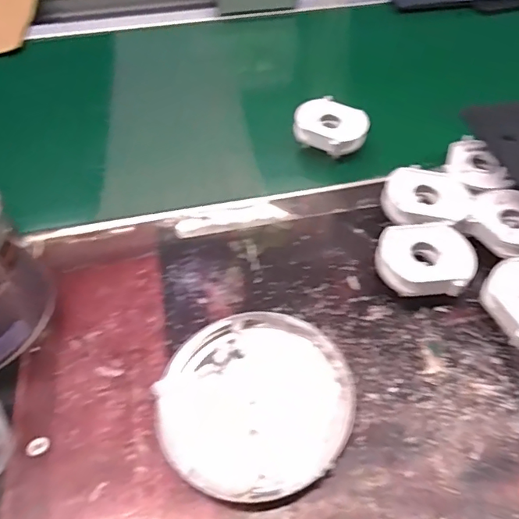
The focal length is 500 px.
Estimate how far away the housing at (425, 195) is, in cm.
44.3
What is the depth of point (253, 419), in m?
0.34
